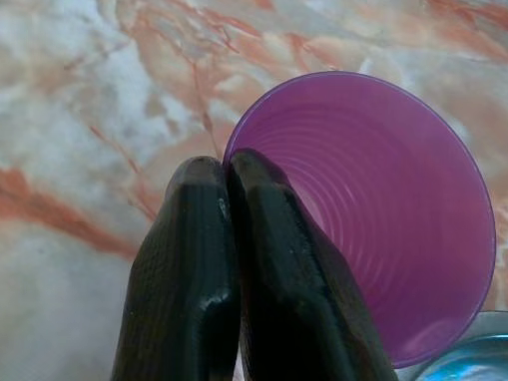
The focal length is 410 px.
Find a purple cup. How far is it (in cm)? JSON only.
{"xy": [381, 172], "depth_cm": 14.2}
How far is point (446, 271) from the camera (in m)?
0.115
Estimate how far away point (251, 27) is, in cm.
28.4
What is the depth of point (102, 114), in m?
0.212
